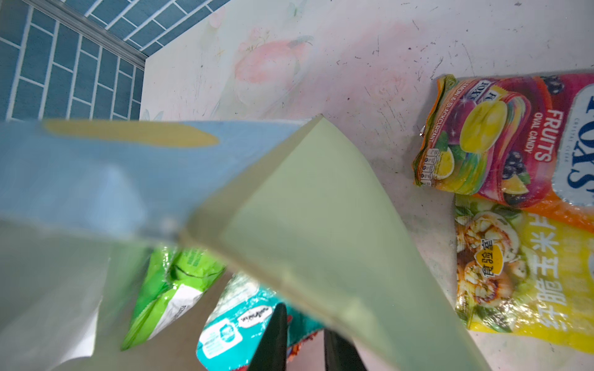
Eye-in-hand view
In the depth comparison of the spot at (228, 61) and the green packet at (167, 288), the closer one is the green packet at (167, 288).
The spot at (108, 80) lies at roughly 59.3 centimetres from the camera.
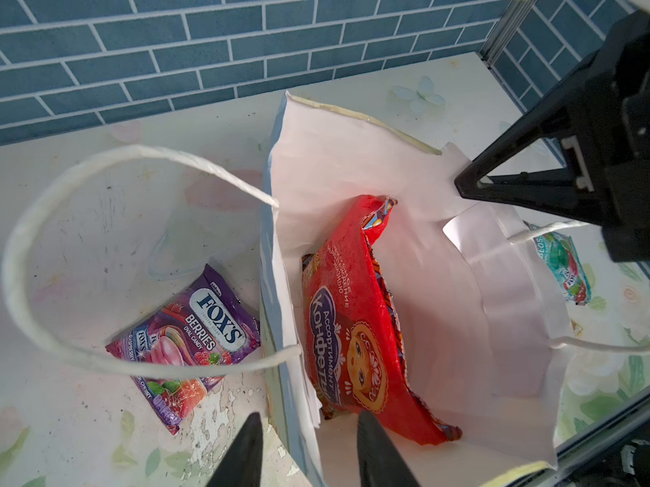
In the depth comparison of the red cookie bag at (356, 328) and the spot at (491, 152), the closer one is the spot at (491, 152).
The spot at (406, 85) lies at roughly 62.3 centimetres from the camera.
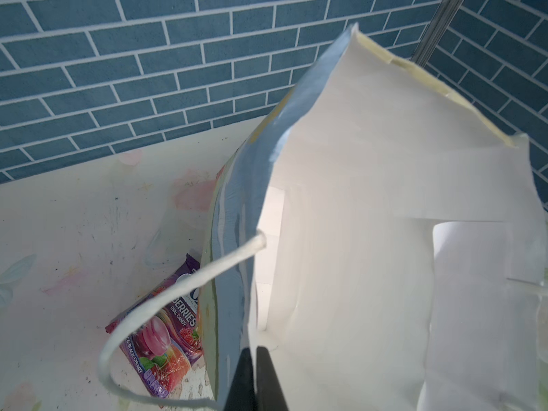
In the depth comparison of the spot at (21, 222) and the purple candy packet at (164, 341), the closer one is the purple candy packet at (164, 341).
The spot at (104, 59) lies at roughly 39.9 centimetres from the camera.
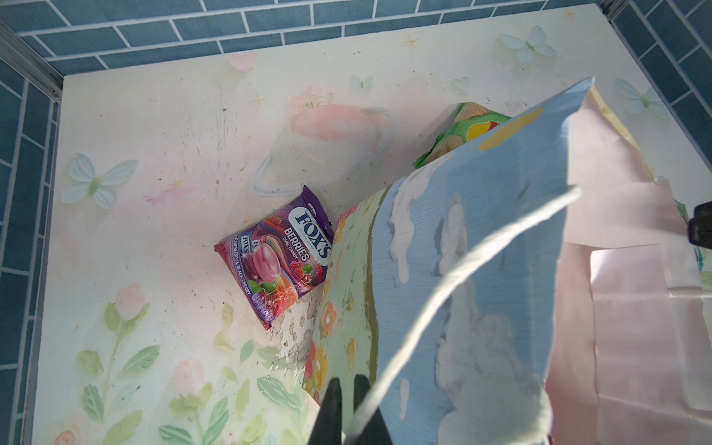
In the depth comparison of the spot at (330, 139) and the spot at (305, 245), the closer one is the spot at (305, 245).
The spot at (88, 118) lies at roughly 42.8 centimetres from the camera.
